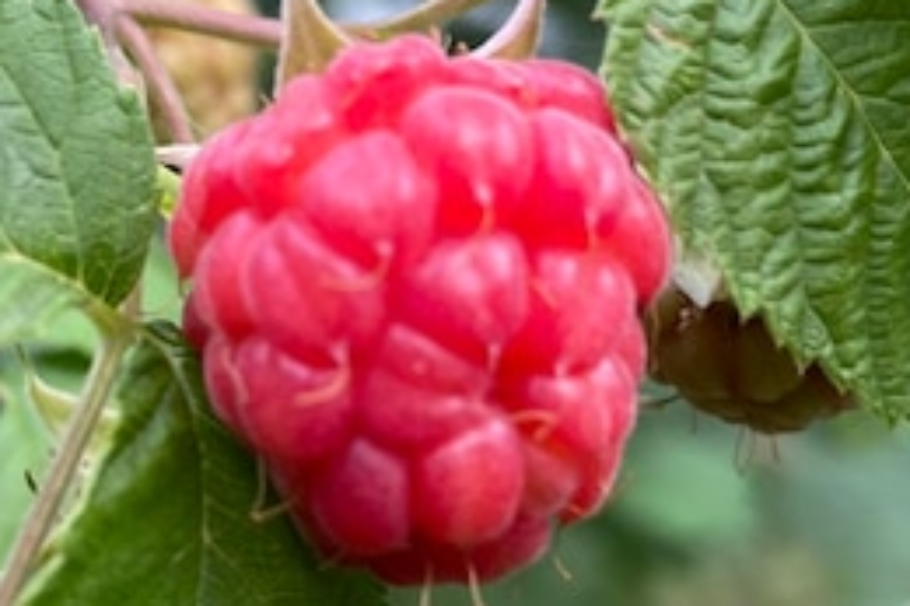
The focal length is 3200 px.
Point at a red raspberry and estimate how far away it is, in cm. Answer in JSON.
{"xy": [425, 303], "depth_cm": 12.0}
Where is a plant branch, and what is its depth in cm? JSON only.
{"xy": [22, 555], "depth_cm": 12.5}
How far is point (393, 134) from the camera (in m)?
0.12
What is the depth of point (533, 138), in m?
0.12
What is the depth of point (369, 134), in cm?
12.3
